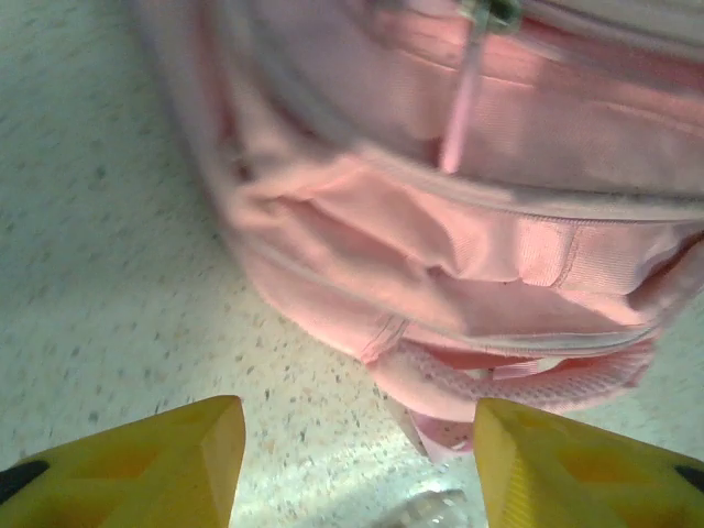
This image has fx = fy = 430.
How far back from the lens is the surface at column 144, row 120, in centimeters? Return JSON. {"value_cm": 19.3}
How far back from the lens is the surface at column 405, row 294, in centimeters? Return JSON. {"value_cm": 14.2}
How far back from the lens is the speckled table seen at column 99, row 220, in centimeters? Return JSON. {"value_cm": 18.5}
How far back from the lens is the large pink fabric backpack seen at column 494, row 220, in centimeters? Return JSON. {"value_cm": 13.6}
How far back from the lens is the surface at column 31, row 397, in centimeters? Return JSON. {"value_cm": 17.4}
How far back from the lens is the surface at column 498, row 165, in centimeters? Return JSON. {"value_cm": 11.9}
